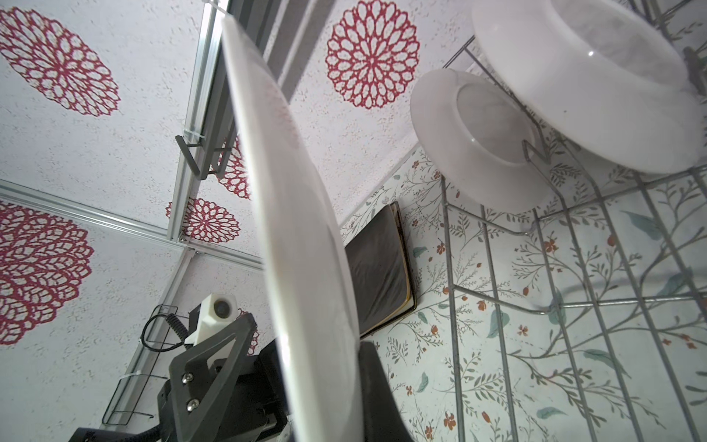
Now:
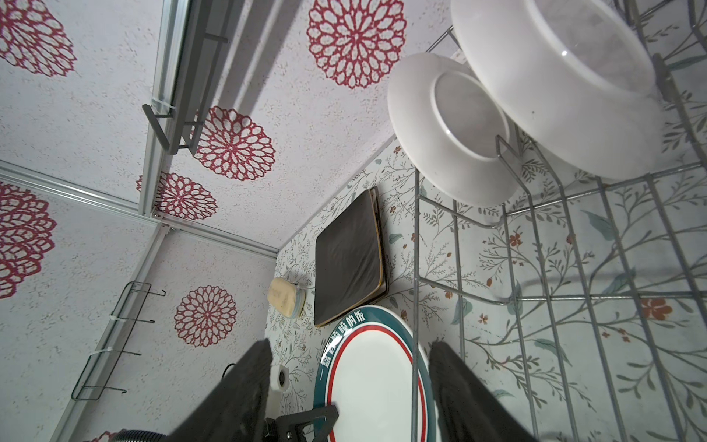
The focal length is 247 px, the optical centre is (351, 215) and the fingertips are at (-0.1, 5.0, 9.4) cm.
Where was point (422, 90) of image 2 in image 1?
[444, 101]
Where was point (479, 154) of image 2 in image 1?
[506, 159]
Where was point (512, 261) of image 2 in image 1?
[549, 268]
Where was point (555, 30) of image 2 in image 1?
[578, 32]
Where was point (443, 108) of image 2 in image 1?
[466, 118]
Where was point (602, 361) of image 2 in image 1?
[668, 371]
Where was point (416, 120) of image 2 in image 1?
[441, 130]
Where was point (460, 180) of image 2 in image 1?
[489, 186]
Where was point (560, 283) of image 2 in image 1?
[606, 288]
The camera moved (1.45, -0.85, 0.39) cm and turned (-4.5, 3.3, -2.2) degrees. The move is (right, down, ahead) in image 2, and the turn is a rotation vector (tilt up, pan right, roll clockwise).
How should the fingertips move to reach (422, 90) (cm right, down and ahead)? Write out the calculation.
In image 1: (444, 101)
Lens distortion: small
Corrected for the turn = (444, 101) rotated by (4.5, -3.3, 2.2) degrees = (436, 83)
Shift in x = 436 - 422 = 14 px
Pixels from centre = 436 - 351 = 85 px
Depth = (focal length · move right - pixels from centre · move ahead) / shift = (247 · 1.45 - 85 · 0.39) / 14 = (358.15 - 33.15) / 14 = 325 / 14 = 23.2 cm
Right of the camera ≈ 6.7 cm
Down from the camera ≈ -11.0 cm
From the fingertips = (right, down, depth) - fingertips = (6.7, -11.0, 23.2) - (-0.1, 5.0, 9.4) = (6.8, -16.0, 13.8) cm
Between the fingers? no
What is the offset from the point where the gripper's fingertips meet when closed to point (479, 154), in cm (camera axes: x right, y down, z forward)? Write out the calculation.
In image 1: (506, 159)
Lens distortion: small
Corrected for the turn = (506, 159) rotated by (4.5, -3.3, 2.2) degrees = (492, 146)
Shift in x = 492 - 479 = 13 px
Pixels from centre = 492 - 351 = 141 px
Depth = (focal length · move right - pixels from centre · move ahead) / shift = (247 · 1.45 - 141 · 0.39) / 13 = (358.15 - 54.99) / 13 = 303.16 / 13 = 23.3 cm
Right of the camera ≈ 12.1 cm
Down from the camera ≈ -5.4 cm
From the fingertips = (right, down, depth) - fingertips = (12.1, -5.4, 23.3) - (-0.1, 5.0, 9.4) = (12.2, -10.4, 13.9) cm
Between the fingers? no
